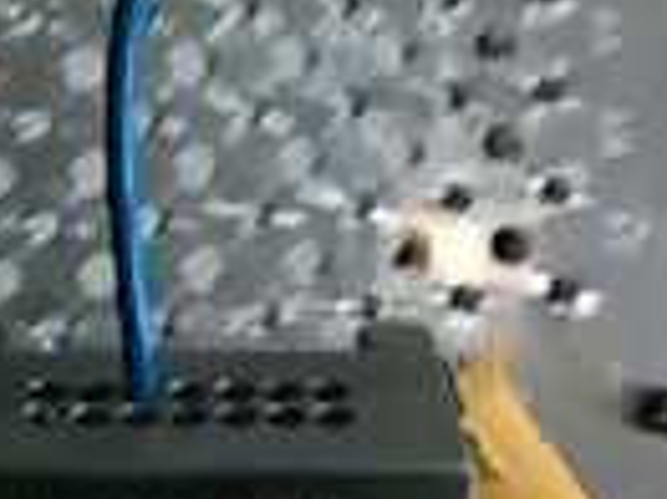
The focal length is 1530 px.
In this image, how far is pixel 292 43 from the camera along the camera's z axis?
295 millimetres

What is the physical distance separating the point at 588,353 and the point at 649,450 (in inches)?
0.91

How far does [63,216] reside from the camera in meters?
0.29

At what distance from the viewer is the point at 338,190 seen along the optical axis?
29.8 cm

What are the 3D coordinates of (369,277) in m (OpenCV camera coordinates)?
(0.007, 0.005, 0.299)

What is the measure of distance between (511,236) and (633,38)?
4.6 cm

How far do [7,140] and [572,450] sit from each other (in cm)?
12.6

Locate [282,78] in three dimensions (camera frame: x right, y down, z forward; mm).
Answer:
(-10, -33, 294)

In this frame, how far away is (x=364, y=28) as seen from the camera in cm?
29.7

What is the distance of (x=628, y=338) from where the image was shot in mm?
312

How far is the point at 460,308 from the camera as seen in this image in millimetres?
307

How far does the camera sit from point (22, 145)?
28.3cm

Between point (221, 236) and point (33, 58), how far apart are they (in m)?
0.05

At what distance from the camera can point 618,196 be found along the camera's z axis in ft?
1.02

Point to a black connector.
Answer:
(196, 491)
